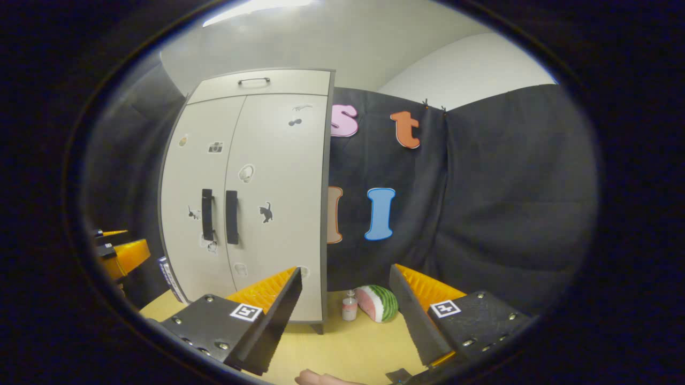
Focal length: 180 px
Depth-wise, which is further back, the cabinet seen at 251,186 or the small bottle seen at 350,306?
The small bottle, it's more distant.
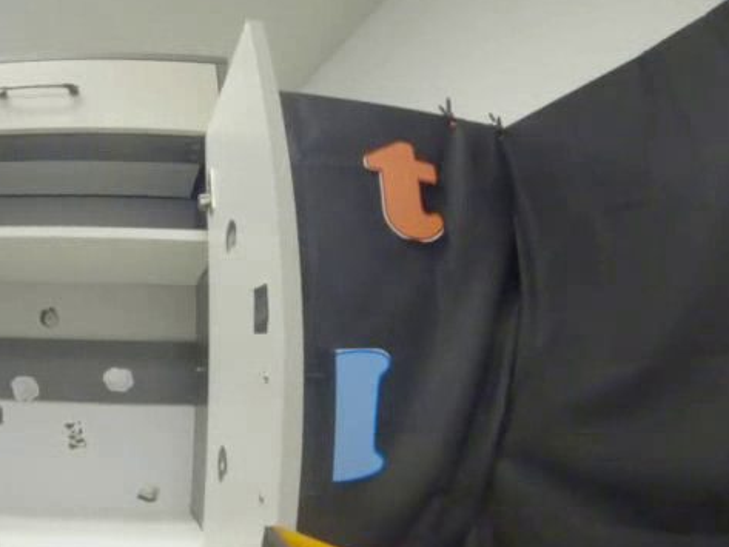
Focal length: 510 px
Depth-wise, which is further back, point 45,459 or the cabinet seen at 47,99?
Point 45,459, it's more distant.
